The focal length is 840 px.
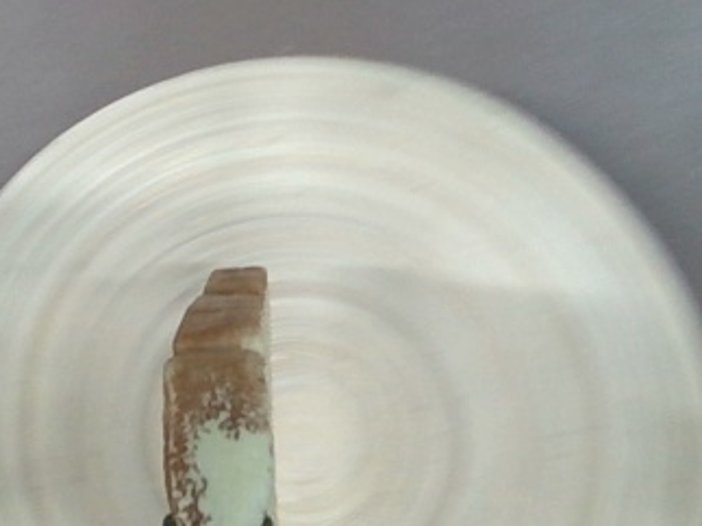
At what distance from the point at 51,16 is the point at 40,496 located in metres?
0.199

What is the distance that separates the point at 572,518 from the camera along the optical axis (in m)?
0.325

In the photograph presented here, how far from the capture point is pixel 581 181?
296 millimetres

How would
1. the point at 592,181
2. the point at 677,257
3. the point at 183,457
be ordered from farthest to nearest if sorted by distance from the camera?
the point at 677,257 → the point at 592,181 → the point at 183,457

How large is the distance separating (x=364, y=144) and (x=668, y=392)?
0.139 m

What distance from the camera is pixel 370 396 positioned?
33.3cm

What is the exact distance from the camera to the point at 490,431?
1.079 feet

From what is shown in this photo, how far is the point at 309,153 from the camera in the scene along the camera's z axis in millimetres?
306

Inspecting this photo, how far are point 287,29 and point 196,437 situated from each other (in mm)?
228

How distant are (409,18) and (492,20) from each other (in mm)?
31

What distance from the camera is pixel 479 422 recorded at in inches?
12.96

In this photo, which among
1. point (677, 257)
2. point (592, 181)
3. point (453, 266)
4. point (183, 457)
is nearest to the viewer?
point (183, 457)

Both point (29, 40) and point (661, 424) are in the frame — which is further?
point (29, 40)

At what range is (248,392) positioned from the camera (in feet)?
0.465

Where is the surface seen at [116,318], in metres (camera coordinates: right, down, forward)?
(-0.093, 0.022, 0.326)

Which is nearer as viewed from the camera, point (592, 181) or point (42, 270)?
point (592, 181)

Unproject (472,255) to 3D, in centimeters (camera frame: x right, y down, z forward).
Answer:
(4.4, -0.3, 31.3)

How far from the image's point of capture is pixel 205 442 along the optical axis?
0.460ft

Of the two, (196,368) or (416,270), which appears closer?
(196,368)

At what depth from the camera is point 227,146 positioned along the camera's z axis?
306mm

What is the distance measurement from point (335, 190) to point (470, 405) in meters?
0.098

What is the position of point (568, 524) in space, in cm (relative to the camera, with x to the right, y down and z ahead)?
(8.1, 9.9, 32.6)

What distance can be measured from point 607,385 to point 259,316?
18.1cm
